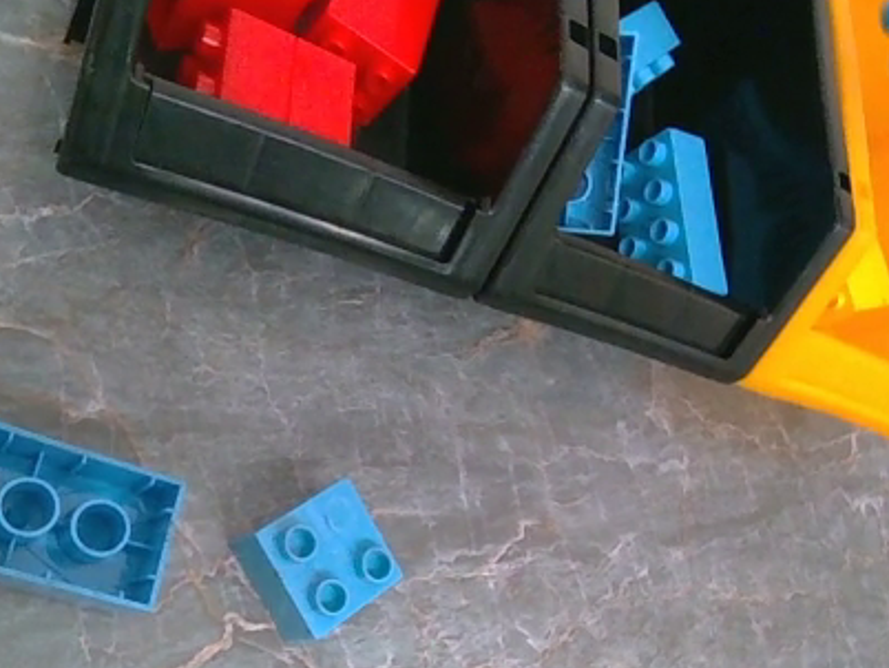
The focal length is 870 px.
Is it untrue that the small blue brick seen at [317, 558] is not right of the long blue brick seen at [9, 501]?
yes

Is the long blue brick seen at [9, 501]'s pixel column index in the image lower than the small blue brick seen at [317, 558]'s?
yes

